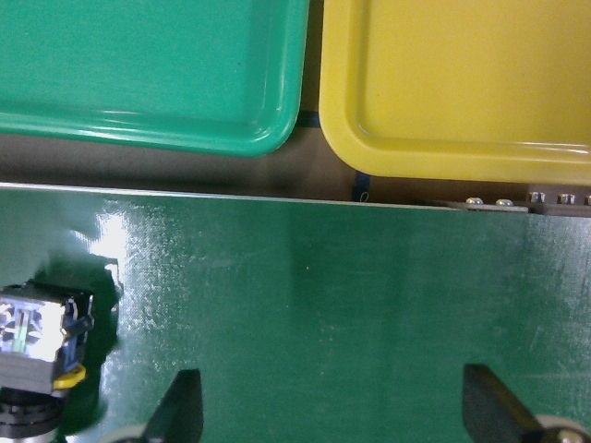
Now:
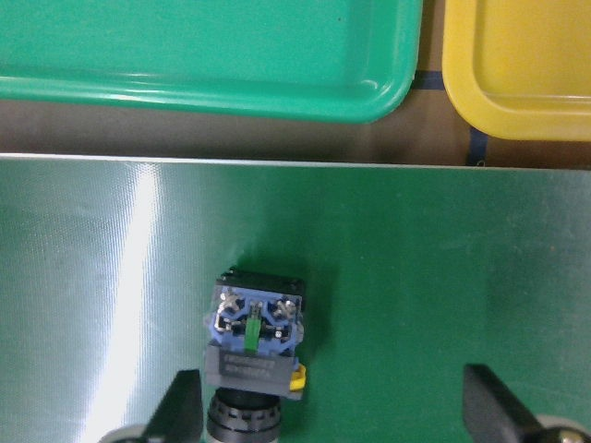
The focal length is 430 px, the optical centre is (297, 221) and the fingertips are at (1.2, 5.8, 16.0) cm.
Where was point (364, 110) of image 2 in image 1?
[254, 145]
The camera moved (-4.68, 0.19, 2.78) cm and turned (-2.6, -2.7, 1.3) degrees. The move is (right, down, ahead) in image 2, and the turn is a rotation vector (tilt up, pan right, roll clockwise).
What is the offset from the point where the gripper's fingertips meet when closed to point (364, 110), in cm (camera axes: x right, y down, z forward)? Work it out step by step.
In image 1: (254, 145)
Lens distortion: small
Without the rotation = (254, 145) rotated by (2.6, 2.7, -1.3) degrees = (272, 126)
Shift in x = 272 - 364 = -92 px
Pixels from centre = 272 - 297 = -25 px
Depth = (focal length × move right - pixels from centre × move ahead) / shift = (430 × (-4.68) - (-25) × 2.78) / (-92) = (-2012.4 - (-69.5)) / (-92) = -1942.9 / (-92) = 21.1 cm
Right of the camera = (x - centre x) × depth / focal length = (364 - 297) × 21.1 / 430 = 3.3 cm
Down from the camera = (y - centre y) × depth / focal length = (110 - 221) × 21.1 / 430 = -5.4 cm
From the fingertips = (right, down, depth) - fingertips = (3.3, -5.4, 21.1) - (1.2, 5.8, 16.0) = (2.1, -11.2, 5.1) cm
Would closing now pinch that exact spot? no
